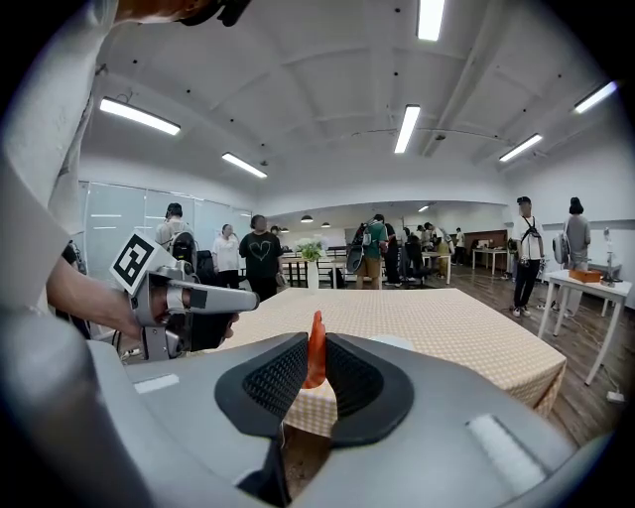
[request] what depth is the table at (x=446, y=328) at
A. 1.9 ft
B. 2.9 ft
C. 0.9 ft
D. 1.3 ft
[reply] D
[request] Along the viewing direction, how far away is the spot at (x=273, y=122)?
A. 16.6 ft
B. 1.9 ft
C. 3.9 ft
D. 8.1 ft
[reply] D
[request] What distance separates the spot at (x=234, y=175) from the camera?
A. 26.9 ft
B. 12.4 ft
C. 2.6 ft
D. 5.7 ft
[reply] B
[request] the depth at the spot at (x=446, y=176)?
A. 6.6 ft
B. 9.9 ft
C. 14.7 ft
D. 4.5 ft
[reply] B
